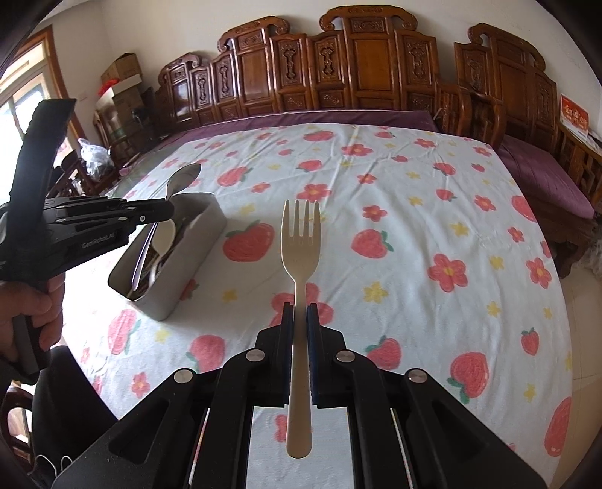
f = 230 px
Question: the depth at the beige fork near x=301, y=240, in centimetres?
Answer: 15.3 centimetres

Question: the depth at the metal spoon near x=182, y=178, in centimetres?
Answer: 21.4 centimetres

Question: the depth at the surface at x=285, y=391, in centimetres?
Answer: 6.7 centimetres

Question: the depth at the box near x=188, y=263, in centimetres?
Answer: 29.4 centimetres

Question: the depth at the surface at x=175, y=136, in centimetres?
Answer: 143.8 centimetres

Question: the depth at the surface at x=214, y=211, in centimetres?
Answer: 33.1 centimetres

